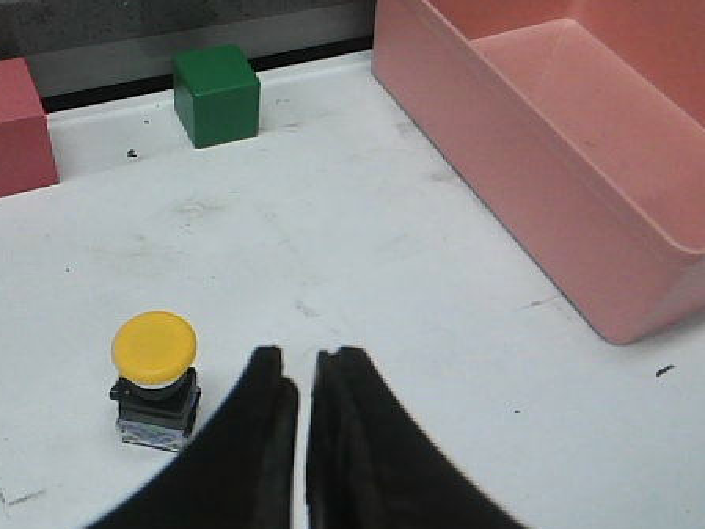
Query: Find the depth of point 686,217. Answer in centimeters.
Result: 55.1 centimeters.
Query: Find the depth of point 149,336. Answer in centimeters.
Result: 34.6 centimeters.
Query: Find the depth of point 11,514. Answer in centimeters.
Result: 35.8 centimeters.
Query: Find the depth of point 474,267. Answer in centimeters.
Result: 49.6 centimeters.
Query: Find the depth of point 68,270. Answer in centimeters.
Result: 45.4 centimeters.
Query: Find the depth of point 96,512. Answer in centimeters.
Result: 36.4 centimeters.
